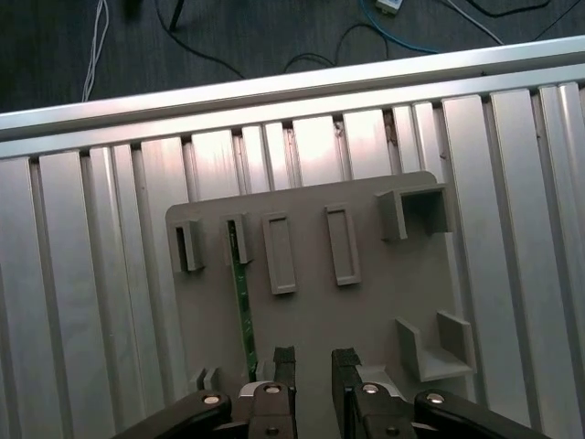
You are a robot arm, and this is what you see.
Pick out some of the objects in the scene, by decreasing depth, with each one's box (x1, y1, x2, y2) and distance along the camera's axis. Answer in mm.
- black cable: [282, 23, 389, 73]; 1122 mm
- white cable: [82, 0, 110, 102]; 1120 mm
- green circuit board: [228, 221, 258, 382]; 255 mm

